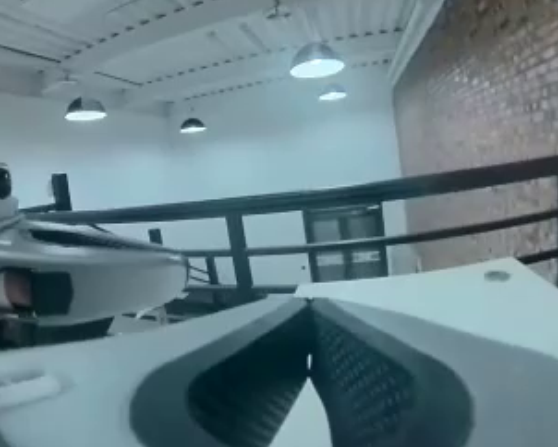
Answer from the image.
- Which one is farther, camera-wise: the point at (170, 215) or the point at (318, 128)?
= point at (318, 128)
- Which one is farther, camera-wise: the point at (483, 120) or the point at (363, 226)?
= point at (363, 226)
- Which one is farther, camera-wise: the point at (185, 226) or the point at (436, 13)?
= point at (185, 226)
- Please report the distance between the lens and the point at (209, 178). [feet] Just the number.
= 19.8
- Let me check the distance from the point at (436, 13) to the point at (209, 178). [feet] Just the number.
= 17.1
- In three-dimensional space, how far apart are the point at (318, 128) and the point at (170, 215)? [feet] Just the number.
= 15.1
